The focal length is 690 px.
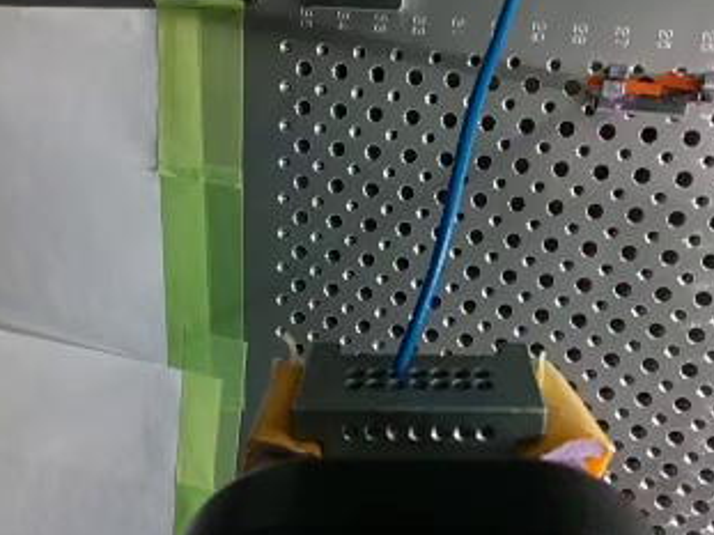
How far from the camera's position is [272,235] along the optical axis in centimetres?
40.2

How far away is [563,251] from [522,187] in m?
0.04

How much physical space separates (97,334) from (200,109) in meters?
0.16

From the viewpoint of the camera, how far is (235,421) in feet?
1.44

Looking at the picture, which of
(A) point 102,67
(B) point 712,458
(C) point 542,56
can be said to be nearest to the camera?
(C) point 542,56

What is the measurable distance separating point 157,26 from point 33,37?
0.08 metres

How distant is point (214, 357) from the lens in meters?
0.43

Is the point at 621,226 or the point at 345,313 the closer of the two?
the point at 621,226

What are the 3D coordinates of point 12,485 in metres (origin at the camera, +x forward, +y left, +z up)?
(0.513, 0.246, -0.157)

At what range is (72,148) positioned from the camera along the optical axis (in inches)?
16.69

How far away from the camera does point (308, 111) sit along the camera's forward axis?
1.258 ft

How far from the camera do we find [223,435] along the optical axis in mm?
443

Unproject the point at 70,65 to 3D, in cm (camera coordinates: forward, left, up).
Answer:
(41.2, 16.2, 11.4)

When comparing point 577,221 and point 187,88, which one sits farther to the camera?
point 187,88

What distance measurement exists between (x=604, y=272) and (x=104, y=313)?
11.91 inches

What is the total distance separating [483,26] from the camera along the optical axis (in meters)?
0.35

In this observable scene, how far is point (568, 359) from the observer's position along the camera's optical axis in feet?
1.24
